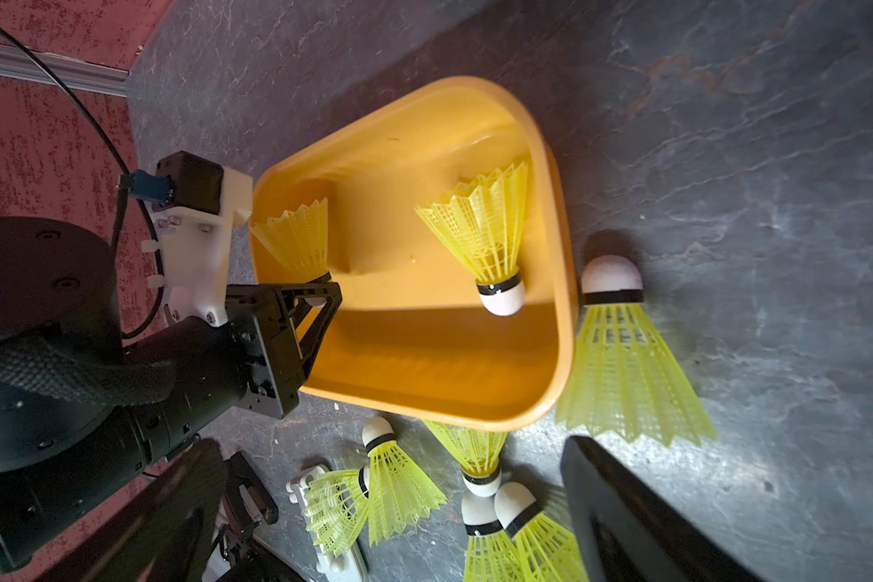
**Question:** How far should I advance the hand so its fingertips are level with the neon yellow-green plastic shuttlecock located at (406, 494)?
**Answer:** 0.098 m

